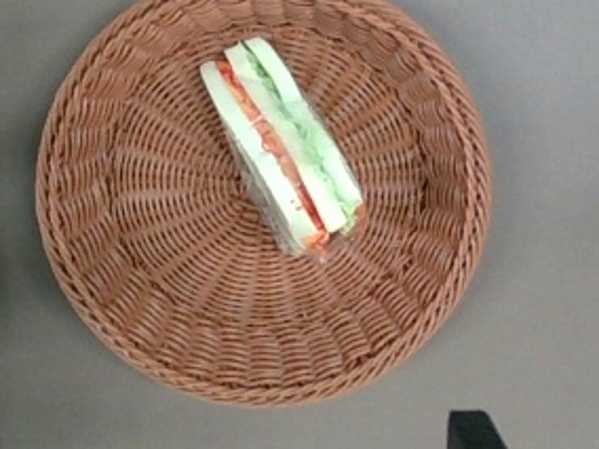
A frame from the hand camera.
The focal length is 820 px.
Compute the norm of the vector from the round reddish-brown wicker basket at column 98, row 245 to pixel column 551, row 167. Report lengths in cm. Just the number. 32.3
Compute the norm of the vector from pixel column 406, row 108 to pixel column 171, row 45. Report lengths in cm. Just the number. 16.3
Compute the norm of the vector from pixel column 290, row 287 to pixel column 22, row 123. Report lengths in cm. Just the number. 21.9
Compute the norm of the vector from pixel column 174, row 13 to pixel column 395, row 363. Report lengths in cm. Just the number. 27.4
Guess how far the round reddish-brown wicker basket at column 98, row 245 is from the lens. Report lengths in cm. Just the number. 56.3
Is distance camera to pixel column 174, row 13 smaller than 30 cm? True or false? false
